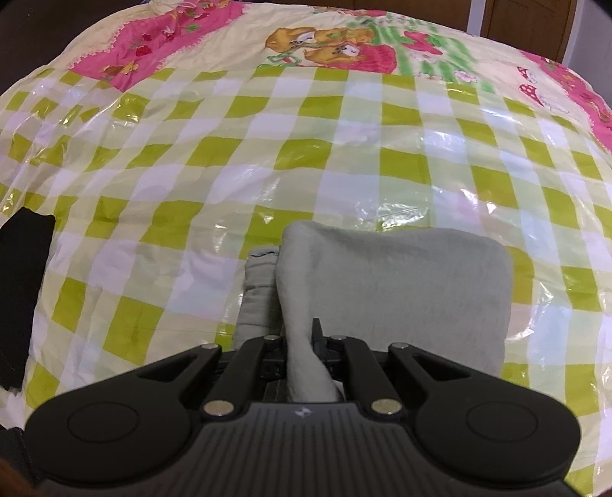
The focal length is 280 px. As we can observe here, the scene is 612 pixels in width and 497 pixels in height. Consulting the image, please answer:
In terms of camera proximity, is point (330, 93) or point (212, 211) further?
point (330, 93)

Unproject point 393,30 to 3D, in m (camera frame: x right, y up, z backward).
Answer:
(0.253, 0.617, -0.564)

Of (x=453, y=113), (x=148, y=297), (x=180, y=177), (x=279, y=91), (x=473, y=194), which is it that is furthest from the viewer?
(x=279, y=91)

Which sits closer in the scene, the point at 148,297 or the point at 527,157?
the point at 148,297

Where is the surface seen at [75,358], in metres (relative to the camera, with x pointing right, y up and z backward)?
(-0.228, -0.103, -0.209)

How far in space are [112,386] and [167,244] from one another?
221 millimetres

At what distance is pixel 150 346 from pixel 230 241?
119 millimetres

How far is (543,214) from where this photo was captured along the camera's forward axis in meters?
0.247

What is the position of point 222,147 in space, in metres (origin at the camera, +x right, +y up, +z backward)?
(-0.097, 0.136, -0.326)

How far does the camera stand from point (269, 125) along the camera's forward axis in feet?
1.130

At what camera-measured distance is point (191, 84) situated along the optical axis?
42.8 cm

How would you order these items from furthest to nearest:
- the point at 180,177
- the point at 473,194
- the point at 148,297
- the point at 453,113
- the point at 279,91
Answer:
the point at 279,91 > the point at 453,113 > the point at 180,177 > the point at 473,194 > the point at 148,297

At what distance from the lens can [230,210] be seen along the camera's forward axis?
26.6 centimetres

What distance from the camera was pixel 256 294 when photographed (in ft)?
0.589

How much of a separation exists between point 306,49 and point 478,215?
1.684 feet

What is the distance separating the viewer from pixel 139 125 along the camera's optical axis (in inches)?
15.40

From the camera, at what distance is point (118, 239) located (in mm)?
269

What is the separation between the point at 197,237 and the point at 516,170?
15.39 inches

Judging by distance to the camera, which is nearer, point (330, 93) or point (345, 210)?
point (345, 210)

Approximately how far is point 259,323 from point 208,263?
0.100m

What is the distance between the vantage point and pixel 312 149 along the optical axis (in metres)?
0.309

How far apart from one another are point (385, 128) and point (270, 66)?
28.5cm

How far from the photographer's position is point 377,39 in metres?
0.510
